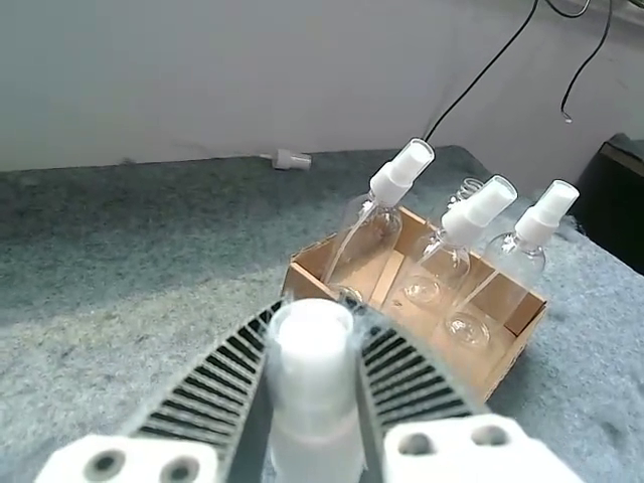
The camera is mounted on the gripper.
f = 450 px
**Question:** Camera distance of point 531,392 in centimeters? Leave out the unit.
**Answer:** 33.7

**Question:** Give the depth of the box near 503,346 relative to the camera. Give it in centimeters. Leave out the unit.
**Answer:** 36.8

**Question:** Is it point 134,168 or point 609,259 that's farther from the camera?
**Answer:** point 609,259

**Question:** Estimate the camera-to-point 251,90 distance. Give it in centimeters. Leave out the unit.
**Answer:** 46.0

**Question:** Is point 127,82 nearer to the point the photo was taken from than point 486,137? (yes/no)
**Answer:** Yes

